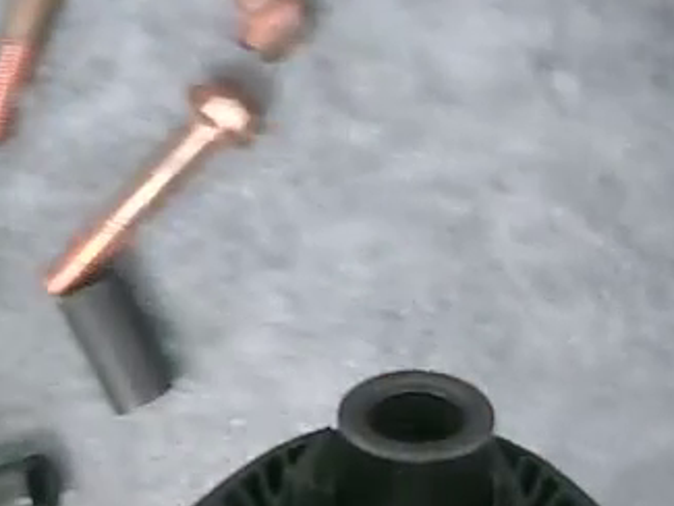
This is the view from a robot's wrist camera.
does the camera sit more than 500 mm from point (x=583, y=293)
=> no
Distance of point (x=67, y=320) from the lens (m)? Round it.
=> 0.26
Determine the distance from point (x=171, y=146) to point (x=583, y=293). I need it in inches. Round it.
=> 4
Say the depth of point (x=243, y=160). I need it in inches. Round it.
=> 10
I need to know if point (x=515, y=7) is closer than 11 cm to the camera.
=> no
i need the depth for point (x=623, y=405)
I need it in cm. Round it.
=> 24
